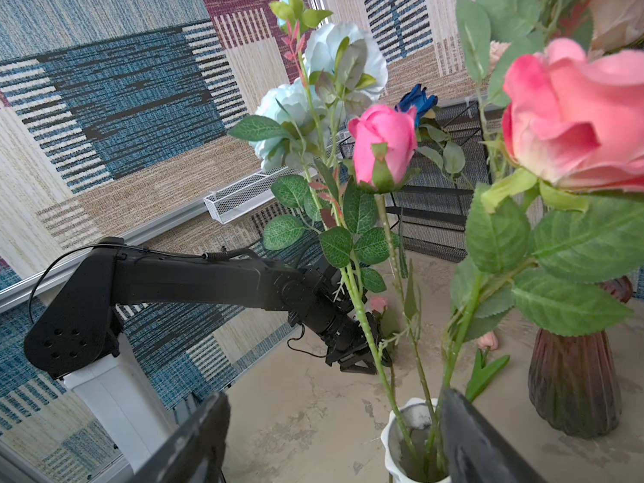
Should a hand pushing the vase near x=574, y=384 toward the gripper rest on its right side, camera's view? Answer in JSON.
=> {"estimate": "yes"}
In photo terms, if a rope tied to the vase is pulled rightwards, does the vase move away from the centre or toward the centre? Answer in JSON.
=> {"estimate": "away from the centre"}
